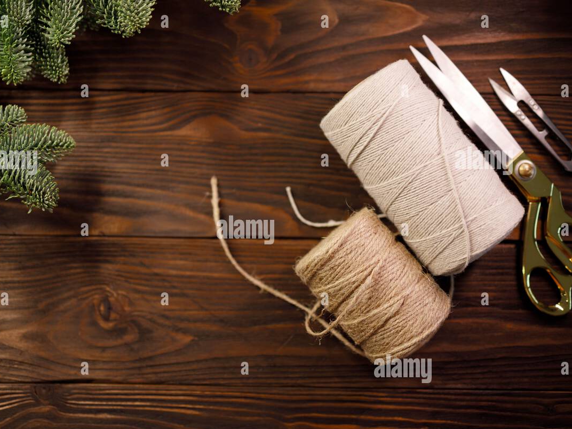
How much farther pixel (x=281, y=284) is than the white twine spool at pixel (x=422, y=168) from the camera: 0.078 m.
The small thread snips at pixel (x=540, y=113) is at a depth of 0.547 m.
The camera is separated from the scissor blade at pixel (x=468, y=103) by 0.536 m.
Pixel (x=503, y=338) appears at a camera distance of 0.566 m.
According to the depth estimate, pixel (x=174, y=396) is 0.570 m from the camera.
